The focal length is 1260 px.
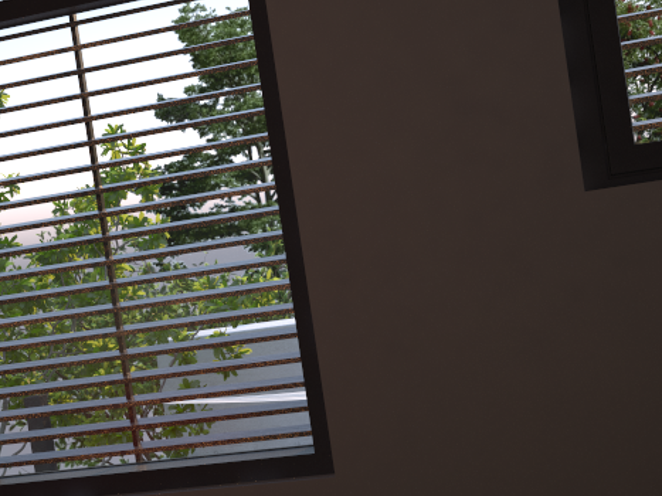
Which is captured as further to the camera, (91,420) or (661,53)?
(91,420)

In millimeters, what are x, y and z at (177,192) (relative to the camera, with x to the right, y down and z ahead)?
(-438, -160, 3570)

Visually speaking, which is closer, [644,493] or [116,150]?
[644,493]

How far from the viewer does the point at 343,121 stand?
10.8 feet

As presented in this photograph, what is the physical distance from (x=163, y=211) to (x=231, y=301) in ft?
1.06

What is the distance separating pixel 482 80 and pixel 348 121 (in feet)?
1.17

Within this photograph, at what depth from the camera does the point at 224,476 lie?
3.44 metres

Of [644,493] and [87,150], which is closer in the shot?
[644,493]

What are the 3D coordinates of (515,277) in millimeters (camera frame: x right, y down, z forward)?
(463, 74, 3202)

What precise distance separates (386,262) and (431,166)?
0.90 feet

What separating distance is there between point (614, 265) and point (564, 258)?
121 millimetres

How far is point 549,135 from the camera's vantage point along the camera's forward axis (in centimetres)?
317

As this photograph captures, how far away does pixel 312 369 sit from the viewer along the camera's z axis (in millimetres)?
3373

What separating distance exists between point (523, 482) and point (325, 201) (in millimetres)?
883

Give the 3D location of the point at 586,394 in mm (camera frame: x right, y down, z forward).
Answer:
(637, 368, 3174)

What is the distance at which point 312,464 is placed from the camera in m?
3.38

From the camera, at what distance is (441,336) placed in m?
3.25

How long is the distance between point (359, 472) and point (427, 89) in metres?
1.01

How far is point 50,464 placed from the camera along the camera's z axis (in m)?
3.68

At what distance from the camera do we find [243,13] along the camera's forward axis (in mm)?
3511

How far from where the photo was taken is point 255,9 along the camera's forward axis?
11.1 feet
